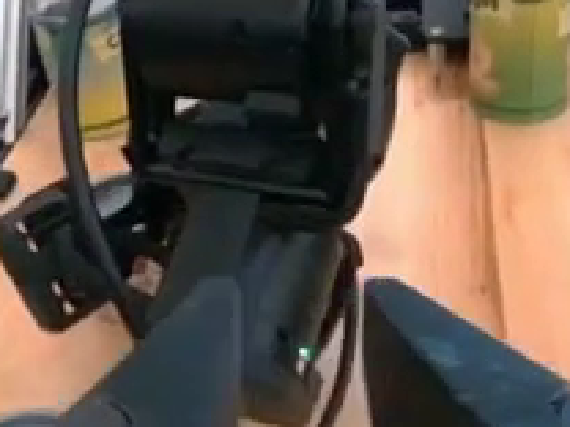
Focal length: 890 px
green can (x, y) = (x=522, y=31)
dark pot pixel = no dark pot in this image
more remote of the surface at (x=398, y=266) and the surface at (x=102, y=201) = the surface at (x=398, y=266)
